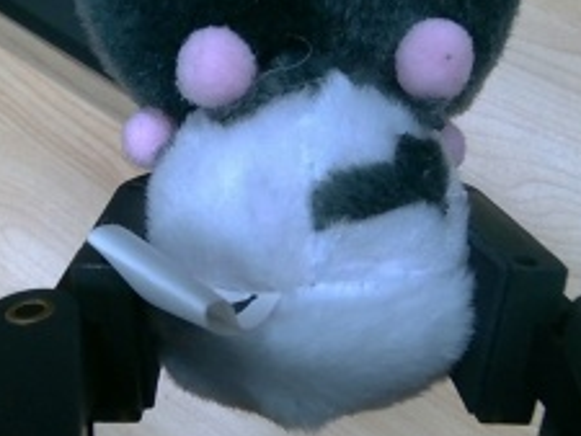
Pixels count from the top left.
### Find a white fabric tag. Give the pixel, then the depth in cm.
(171, 282), 6.9 centimeters

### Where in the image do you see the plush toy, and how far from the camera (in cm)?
(308, 145), 6.6 centimeters

